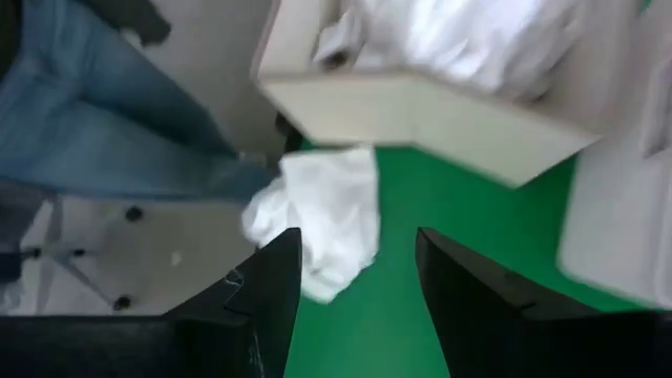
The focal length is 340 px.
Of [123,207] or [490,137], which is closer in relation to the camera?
[490,137]

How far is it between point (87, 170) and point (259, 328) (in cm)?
93.0

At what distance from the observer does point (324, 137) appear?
43.4cm

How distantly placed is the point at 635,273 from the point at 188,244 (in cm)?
146.6

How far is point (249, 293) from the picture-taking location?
0.06 m

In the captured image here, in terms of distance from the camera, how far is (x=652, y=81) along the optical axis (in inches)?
10.08

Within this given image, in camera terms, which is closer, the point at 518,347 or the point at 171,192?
the point at 518,347

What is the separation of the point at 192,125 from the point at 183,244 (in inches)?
22.75

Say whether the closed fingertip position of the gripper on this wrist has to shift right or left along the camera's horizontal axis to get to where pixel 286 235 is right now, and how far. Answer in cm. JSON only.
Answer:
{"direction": "left", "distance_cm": 2.4}

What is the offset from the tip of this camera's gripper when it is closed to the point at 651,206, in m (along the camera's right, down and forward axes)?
(0.195, -0.008, 0.109)

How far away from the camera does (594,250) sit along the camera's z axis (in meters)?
0.29

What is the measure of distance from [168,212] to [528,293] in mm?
1616

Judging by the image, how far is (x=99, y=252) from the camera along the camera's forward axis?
1504 millimetres

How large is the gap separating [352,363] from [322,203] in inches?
8.44

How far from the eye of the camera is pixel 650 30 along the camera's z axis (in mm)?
289

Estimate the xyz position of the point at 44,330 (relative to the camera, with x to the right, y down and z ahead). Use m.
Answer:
(-0.029, 0.014, 0.034)

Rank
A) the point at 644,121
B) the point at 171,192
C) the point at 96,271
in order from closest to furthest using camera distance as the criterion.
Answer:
the point at 644,121
the point at 171,192
the point at 96,271

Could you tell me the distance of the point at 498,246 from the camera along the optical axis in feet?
1.36

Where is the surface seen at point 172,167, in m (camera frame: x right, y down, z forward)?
(-0.466, -0.063, 0.979)

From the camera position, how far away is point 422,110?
0.32m

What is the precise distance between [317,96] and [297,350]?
1.106 ft

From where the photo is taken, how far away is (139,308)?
4.608ft

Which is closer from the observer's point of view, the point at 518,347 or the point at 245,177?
the point at 518,347

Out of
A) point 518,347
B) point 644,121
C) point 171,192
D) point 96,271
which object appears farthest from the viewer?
point 96,271

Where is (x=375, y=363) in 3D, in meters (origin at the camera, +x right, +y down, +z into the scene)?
(0.053, 0.223, 0.434)

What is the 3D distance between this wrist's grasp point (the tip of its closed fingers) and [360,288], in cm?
36.3

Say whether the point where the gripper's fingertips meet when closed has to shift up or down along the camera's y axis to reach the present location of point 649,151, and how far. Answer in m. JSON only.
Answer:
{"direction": "up", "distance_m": 0.045}
